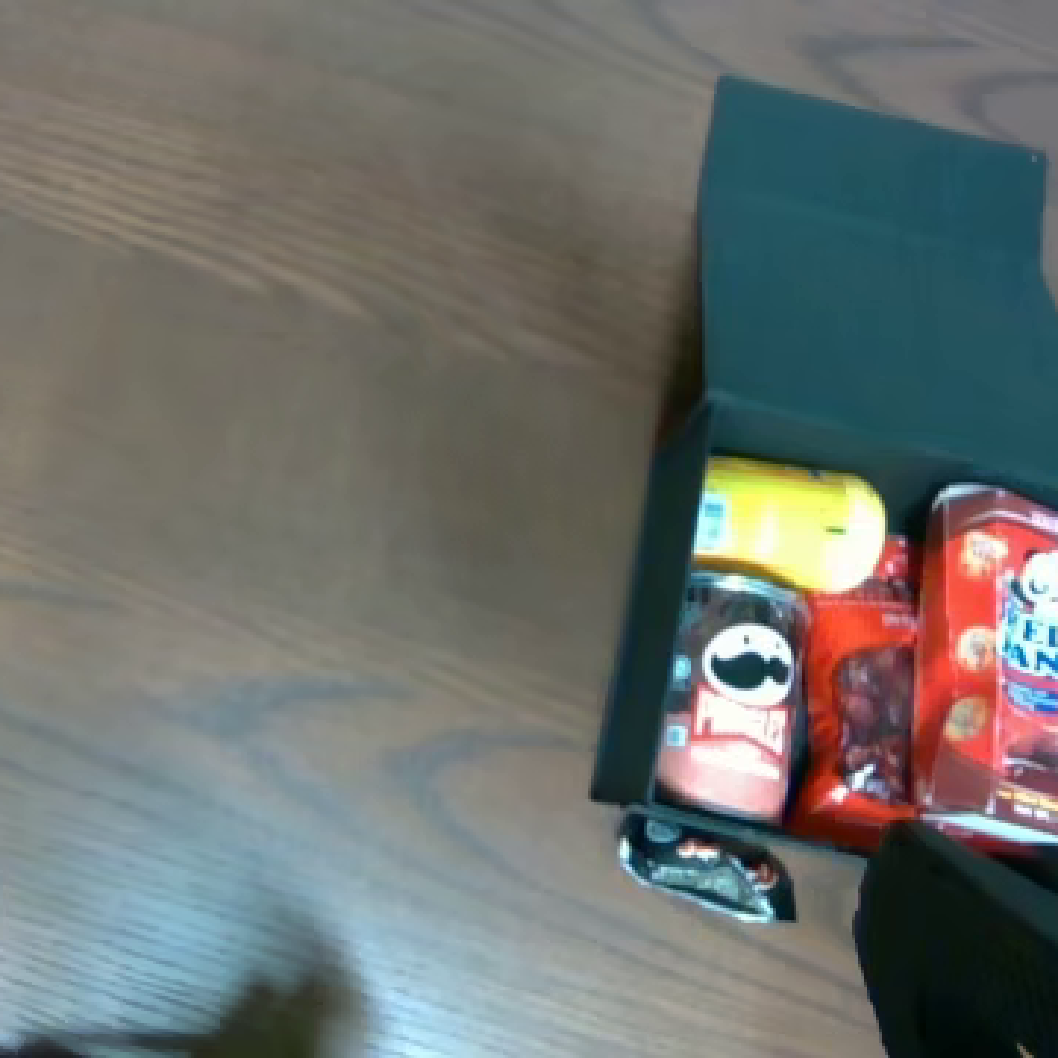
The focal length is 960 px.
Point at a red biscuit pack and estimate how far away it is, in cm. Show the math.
Position in the image: (1006, 789)
Endpoints: (1009, 492), (1009, 841)
Size in pixels = 841 − 492 = 349 px
True size ≈ 14.9 cm
Distance from the camera = focal length × true size ÷ size in pixels = 960 × 14.9 ÷ 349 = 41.0 cm
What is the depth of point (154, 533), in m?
0.48
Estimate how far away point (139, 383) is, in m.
0.50
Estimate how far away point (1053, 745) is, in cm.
38.6
